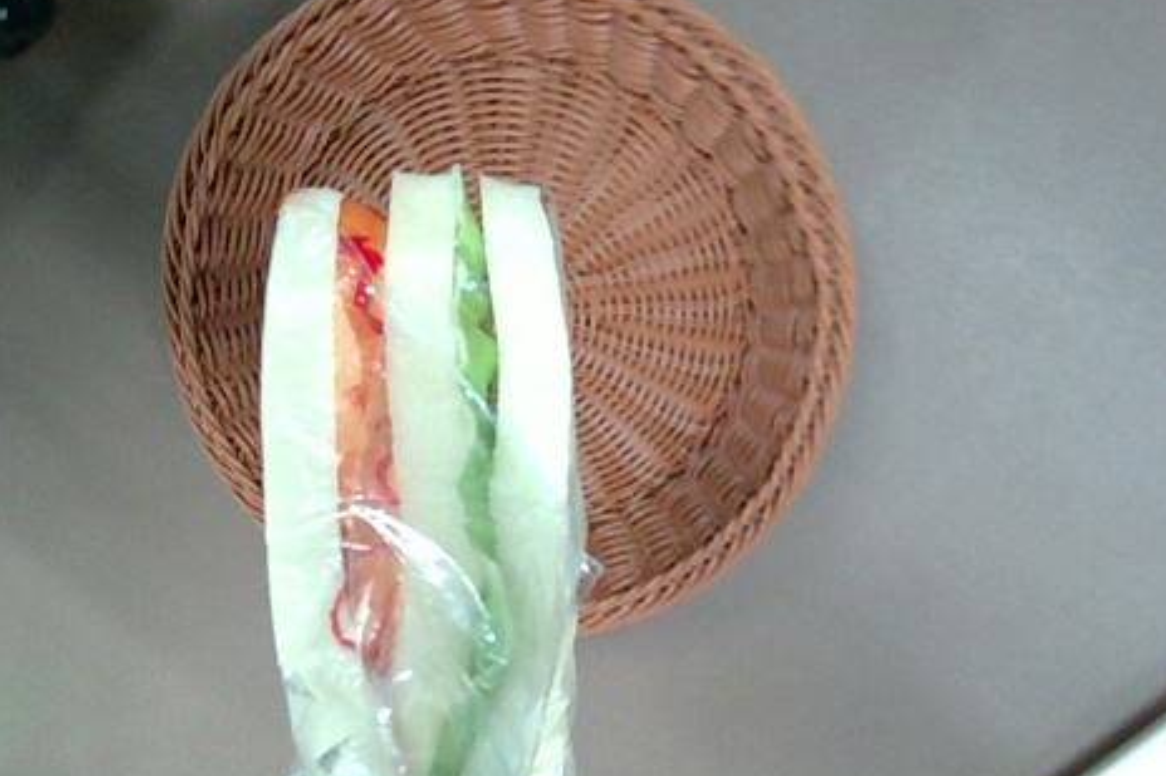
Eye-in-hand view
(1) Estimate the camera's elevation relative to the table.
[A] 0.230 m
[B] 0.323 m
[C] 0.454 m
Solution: [C]
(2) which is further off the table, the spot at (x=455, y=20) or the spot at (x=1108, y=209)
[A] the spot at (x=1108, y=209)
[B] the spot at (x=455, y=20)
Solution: [B]
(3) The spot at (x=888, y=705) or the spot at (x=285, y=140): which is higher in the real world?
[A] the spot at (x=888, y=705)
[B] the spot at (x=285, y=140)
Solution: [B]
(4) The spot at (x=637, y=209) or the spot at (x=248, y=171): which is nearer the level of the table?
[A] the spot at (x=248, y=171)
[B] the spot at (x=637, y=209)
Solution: [B]
